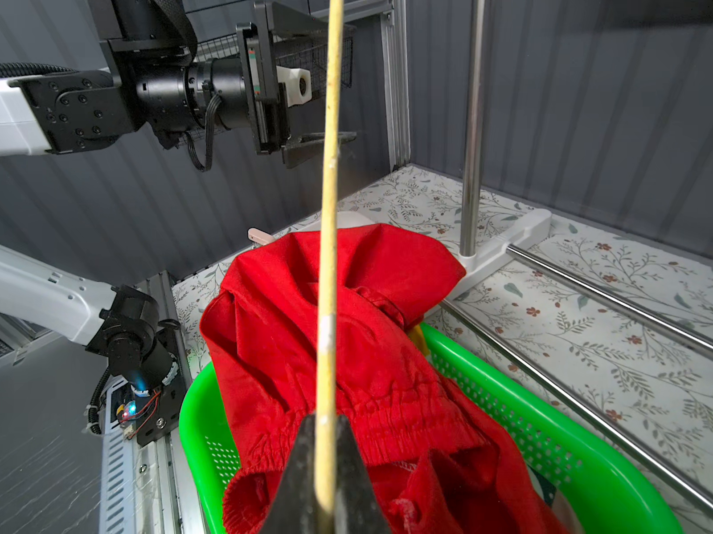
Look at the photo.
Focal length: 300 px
Query: Point column 219, row 450 and point column 364, row 254: distance?
A. 24.4 cm B. 14.0 cm
Result: A. 24.4 cm
Query: Is point column 219, row 450 nearer the camera than point column 83, row 103 is?
A. No B. Yes
Result: A. No
Query: Find the distance between point column 580, row 334 and the camera.
A. 4.5 cm B. 9.5 cm C. 20.0 cm D. 42.1 cm
Result: D. 42.1 cm
